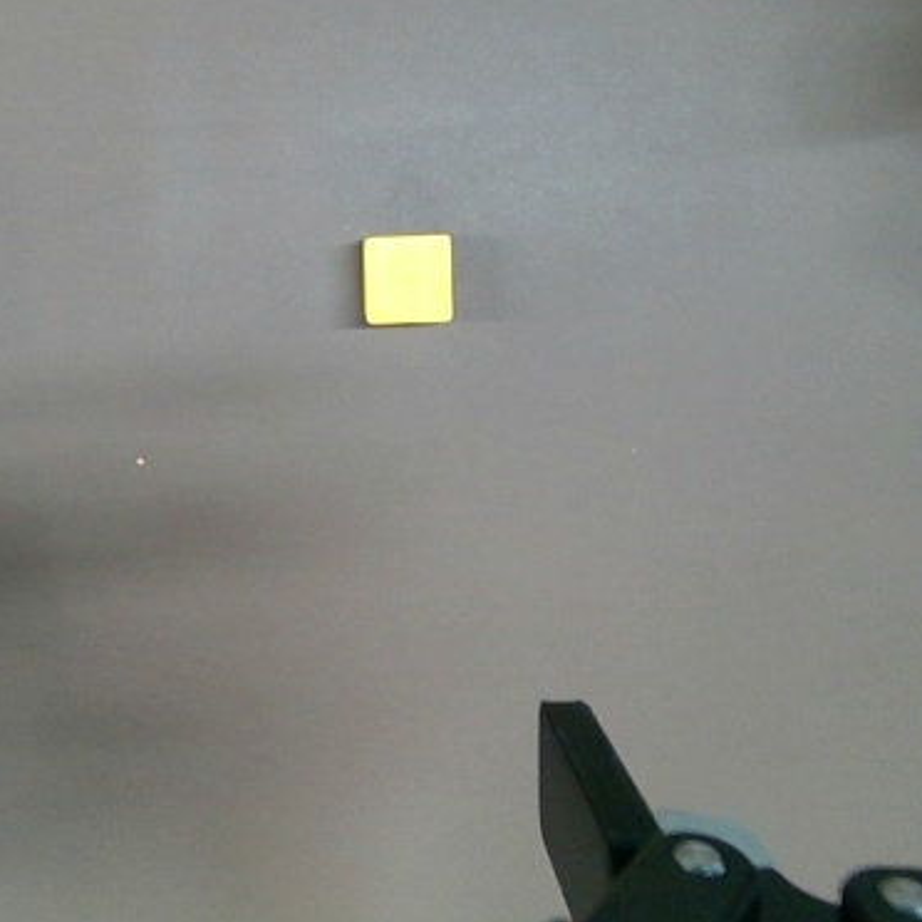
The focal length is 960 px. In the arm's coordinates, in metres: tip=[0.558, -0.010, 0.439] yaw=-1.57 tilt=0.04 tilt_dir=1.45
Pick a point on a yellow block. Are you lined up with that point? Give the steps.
Yellow block: at (405, 268)
Where the gripper would land: (322, 390)
Offset right in the image ~ 0.050 m
Offset up in the image ~ 0.075 m
Image right, in the arm's axes = (cos(yaw), sin(yaw)) = (cos(-1.57), sin(-1.57)) = (0.001, -1.000)
Image up, in the arm's axes = (-sin(yaw), cos(yaw)) = (1.000, 0.001)
Move = offset right * image right + offset up * image up = 0.050 * (0.001, -1.000) + 0.075 * (1.000, 0.001) = (0.075, -0.050) m
Goal = tip + move = (0.558, -0.010) + (0.075, -0.050) = (0.633, -0.060) m
Distance to move = sqrt(0.075**2 + (-0.050)**2) = 0.090 m
Lined up (within 0.02 m)? 0.090 >= 0.02, so no
